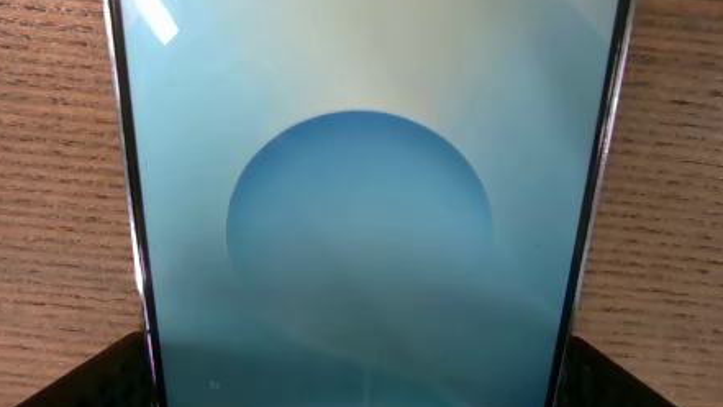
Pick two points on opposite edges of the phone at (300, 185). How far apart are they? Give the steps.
Physical size ≈ 7.1 cm
Opposite edges: (128, 185), (597, 185)
Size in pixels = 597 − 128 = 469 px
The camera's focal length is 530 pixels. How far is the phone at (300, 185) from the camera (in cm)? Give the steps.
Distance from the camera = focal length × physical size ÷ size in pixels = 530 × 7.1 ÷ 469 = 8.0 cm
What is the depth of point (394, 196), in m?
0.081
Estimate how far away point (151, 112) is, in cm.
7.6
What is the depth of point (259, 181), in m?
0.080
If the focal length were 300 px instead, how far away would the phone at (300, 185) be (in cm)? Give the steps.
Distance from the camera = focal length × physical size ÷ size in pixels = 300 × 7.1 ÷ 469 = 4.5 cm
